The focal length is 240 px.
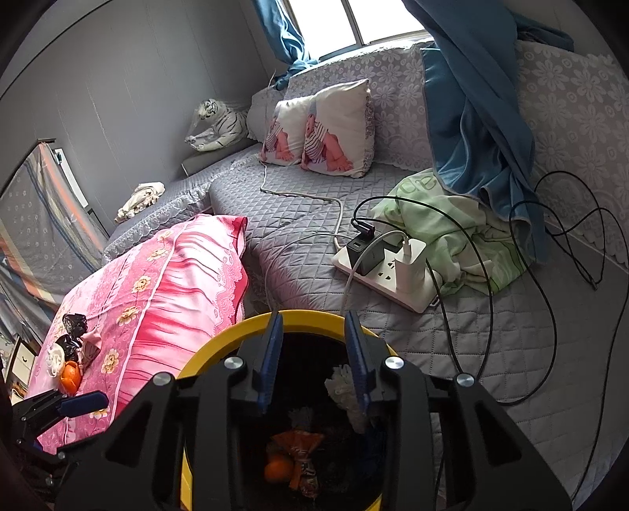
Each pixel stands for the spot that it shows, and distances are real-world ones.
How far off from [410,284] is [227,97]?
2.531m

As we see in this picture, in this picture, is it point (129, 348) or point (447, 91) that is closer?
point (129, 348)

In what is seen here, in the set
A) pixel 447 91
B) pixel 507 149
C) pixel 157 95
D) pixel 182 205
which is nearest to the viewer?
pixel 507 149

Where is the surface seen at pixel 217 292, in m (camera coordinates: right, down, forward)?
(-0.182, 0.069, 0.427)

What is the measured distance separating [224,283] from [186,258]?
92 mm

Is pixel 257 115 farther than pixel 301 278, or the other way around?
pixel 257 115

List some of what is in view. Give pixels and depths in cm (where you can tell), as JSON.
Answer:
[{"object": "black wrapper", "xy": [74, 326]}, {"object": "tissue", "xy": [342, 386]}, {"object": "green cloth", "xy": [449, 243], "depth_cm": 34.9}, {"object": "pink pillow", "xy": [165, 283], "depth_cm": 37.1}]

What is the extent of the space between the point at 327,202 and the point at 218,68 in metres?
2.256

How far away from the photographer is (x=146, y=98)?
5.029 ft

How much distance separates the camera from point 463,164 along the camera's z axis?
0.430 meters

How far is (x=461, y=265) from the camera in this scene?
34.1 centimetres

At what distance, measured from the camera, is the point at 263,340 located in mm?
97

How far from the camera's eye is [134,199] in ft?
5.144

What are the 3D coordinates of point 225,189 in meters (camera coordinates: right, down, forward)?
(-0.432, -0.322, 1.092)

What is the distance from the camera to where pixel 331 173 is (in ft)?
2.869

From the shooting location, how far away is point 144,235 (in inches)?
51.45

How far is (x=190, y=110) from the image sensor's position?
1.838 m

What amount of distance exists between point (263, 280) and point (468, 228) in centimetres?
48.6
